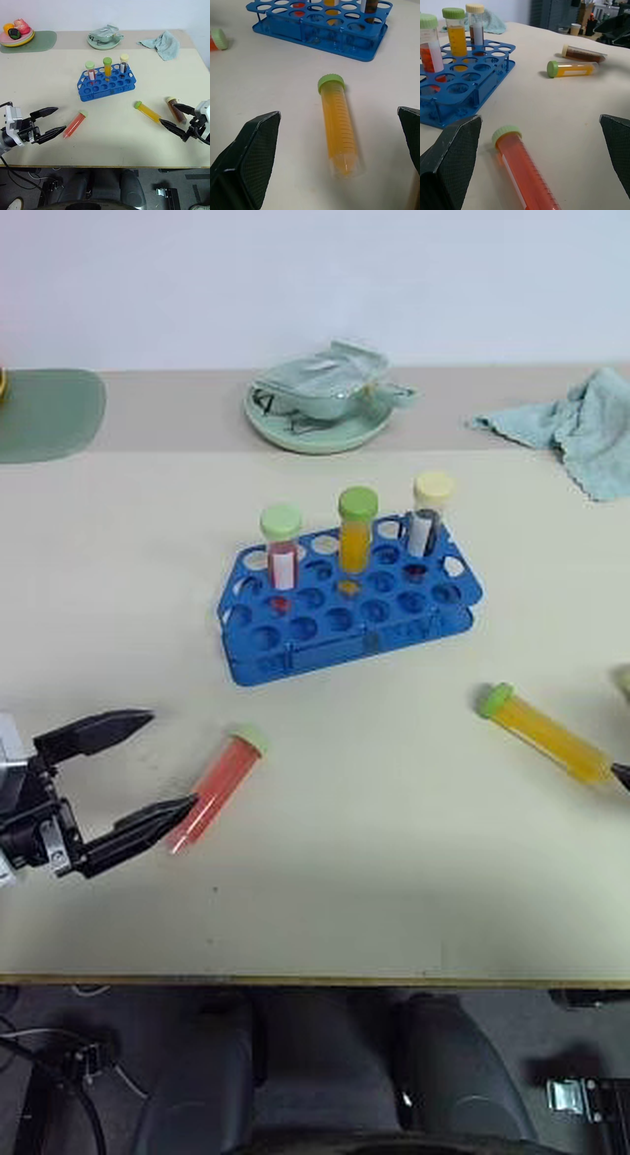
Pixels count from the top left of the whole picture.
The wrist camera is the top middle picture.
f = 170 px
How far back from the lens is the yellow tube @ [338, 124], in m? Approximately 0.174 metres.
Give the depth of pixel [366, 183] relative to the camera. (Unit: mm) 155 millimetres or so.
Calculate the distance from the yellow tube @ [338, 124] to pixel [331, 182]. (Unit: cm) They're about 5.6 centimetres apart.
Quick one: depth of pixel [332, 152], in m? 0.159 metres.
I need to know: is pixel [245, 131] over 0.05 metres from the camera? Yep
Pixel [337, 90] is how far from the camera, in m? I'd estimate 0.201 metres.
